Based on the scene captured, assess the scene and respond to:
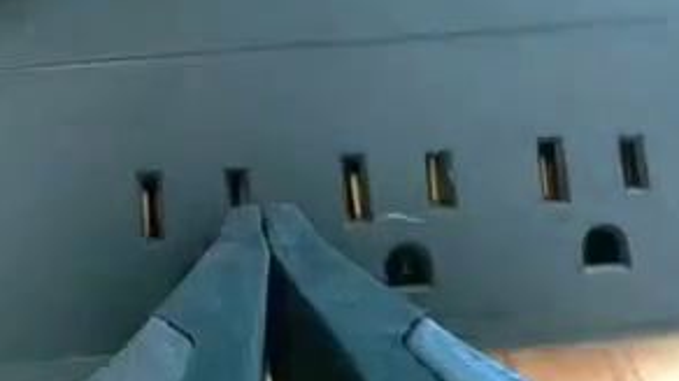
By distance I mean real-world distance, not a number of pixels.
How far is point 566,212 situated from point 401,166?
27 mm

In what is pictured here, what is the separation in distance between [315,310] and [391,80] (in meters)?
0.053

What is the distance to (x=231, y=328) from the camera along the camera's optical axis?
7.2cm

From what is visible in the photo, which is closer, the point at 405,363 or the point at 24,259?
the point at 405,363

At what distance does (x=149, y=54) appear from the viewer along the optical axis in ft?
0.374

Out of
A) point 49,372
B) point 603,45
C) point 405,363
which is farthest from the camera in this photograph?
point 603,45

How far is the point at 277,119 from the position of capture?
0.117 m

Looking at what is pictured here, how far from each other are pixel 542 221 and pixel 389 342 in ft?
0.192

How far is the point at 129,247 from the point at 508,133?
6.1cm

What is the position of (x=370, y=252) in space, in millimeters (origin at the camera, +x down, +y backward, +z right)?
(9, -118, 4)

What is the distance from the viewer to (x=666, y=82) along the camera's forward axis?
0.428ft

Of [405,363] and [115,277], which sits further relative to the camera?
[115,277]

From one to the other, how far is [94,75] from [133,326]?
38mm

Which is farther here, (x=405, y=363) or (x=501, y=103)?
(x=501, y=103)

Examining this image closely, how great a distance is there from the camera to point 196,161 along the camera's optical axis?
0.114 m

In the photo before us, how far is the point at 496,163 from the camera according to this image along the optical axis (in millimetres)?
123

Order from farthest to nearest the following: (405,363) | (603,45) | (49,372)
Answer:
1. (603,45)
2. (49,372)
3. (405,363)

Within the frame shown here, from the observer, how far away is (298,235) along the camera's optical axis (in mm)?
99

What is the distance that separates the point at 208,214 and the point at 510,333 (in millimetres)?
49

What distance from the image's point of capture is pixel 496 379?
0.222ft

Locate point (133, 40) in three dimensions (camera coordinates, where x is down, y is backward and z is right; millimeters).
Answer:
(-23, -114, -32)

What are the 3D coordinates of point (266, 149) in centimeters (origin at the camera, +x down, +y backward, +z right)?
(-0.6, -11.6, -1.2)

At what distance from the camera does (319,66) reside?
0.119 m
